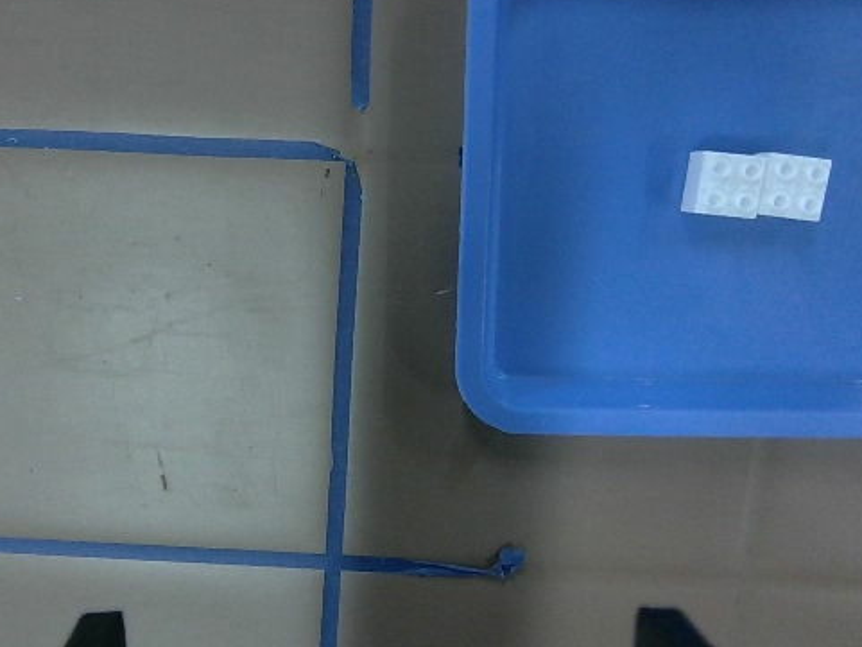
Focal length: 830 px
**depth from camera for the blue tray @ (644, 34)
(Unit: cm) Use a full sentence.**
The z-distance from the camera to the blue tray @ (644, 34) is 43.4 centimetres.

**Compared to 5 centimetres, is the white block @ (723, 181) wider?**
No

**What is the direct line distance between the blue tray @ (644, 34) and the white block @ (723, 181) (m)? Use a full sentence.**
The distance from the blue tray @ (644, 34) to the white block @ (723, 181) is 0.087 metres.

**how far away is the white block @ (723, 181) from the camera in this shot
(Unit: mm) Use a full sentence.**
Seen from the camera, the white block @ (723, 181) lies at a depth of 428 millimetres.

